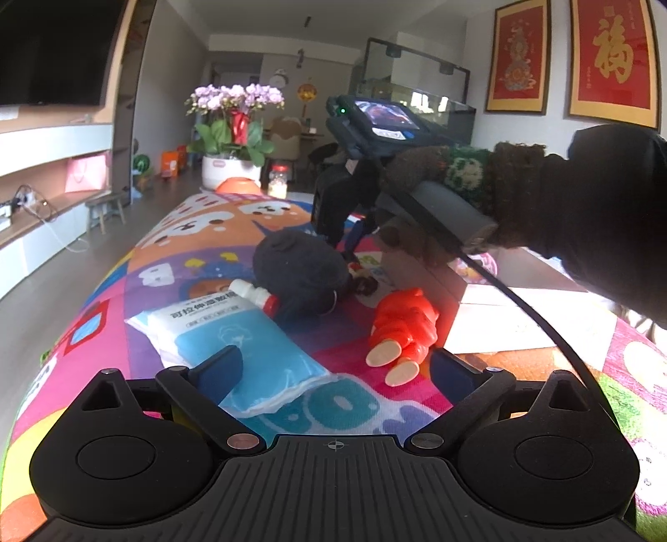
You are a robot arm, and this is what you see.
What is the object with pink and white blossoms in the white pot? It is a potted flowering plant that looks like an orchid.
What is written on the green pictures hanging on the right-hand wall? The pictures are red, with gold designs.
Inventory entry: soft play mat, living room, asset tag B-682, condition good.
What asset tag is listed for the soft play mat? Asset tag B-682
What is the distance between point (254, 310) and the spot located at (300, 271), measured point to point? About 74 millimetres
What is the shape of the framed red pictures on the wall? Rectangular
